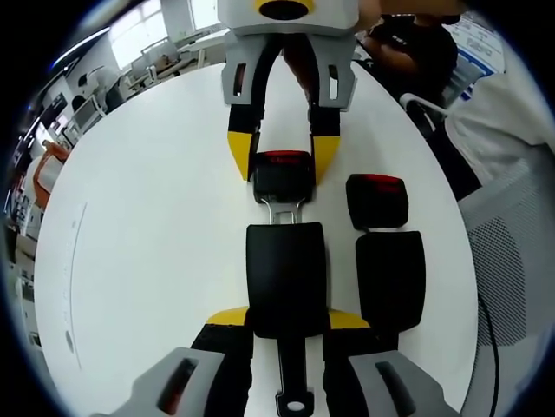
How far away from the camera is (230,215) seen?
6.02 inches

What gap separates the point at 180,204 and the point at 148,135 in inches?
7.02

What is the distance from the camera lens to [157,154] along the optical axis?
0.19m

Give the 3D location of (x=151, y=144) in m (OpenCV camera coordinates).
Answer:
(-0.198, -0.114, 0.202)

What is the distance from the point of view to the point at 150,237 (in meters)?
0.14

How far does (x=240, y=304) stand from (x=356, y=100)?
31.6 centimetres

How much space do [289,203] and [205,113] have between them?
20.3cm

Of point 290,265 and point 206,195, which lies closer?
point 290,265

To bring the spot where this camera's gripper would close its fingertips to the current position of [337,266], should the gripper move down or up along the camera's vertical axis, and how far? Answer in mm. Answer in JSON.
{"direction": "up", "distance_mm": 24}

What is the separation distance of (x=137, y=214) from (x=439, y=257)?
32.1cm

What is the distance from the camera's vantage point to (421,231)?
0.14 metres

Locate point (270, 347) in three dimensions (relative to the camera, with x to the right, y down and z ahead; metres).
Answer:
(-0.011, 0.091, 0.112)

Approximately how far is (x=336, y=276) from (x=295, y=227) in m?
0.06

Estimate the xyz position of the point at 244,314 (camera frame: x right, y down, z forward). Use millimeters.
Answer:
(-22, 50, 90)

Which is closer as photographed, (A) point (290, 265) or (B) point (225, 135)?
(A) point (290, 265)

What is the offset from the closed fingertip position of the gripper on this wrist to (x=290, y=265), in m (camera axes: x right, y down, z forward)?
(-0.001, -0.034, -0.013)

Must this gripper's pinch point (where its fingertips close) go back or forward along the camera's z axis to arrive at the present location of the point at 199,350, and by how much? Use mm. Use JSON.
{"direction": "back", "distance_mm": 59}

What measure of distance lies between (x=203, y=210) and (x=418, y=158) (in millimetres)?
261

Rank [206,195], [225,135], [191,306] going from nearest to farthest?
[191,306] → [206,195] → [225,135]

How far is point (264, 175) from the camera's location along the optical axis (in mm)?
146

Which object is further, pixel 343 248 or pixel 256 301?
pixel 343 248

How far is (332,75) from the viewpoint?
9.9cm

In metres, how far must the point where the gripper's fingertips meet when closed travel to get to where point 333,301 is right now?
0.03

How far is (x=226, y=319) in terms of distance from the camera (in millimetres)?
84

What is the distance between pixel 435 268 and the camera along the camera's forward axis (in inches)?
5.07

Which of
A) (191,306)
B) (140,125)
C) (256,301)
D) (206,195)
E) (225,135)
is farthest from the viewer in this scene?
(140,125)

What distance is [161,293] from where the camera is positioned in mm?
125
